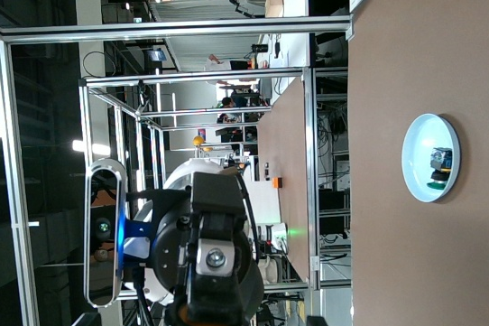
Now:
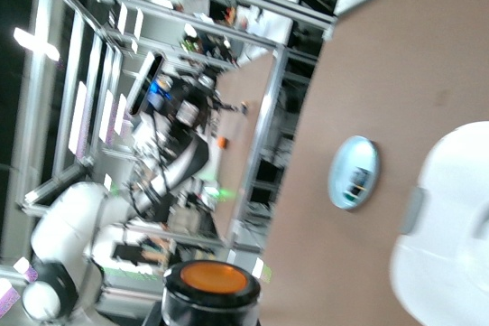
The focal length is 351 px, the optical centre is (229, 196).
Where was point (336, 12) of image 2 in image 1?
[352, 9]
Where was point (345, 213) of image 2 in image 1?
[435, 206]
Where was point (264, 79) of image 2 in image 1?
[300, 106]
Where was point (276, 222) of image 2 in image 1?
[357, 244]
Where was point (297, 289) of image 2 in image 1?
[407, 314]
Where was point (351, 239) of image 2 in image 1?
[456, 235]
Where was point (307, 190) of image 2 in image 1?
[381, 198]
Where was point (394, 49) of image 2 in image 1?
[430, 9]
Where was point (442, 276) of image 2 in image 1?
out of view
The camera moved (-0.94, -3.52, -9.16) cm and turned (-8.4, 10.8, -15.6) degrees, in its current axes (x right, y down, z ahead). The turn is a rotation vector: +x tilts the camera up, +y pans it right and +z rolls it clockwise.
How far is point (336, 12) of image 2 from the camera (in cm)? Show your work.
Same point in image 1: (352, 9)
Lens distortion: small
Without the rotation = (352, 9) rotated by (8.4, -10.8, 15.6) degrees = (342, -14)
Disparity in y = -14 - 12 = -26 px
Pixels from centre = -14 - 196 = -210 px
Depth = (focal length * move down - pixels from centre * move ahead) / disparity = (351 * (-3.52) - (-210) * (-9.16)) / (-26) = (-1235.52 - 1923.6) / (-26) = -3159.12 / (-26) = 121.5 cm
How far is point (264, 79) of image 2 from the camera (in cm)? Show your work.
Same point in image 1: (300, 106)
Lens distortion: small
Without the rotation = (300, 106) rotated by (8.4, -10.8, 15.6) degrees = (264, 67)
Disparity in y = 67 - 79 = -12 px
Pixels from centre = 67 - 196 = -129 px
Depth = (focal length * move down - pixels from centre * move ahead) / disparity = (351 * (-3.52) - (-129) * (-9.16)) / (-12) = (-1235.52 - 1181.64) / (-12) = -2417.16 / (-12) = 201.4 cm
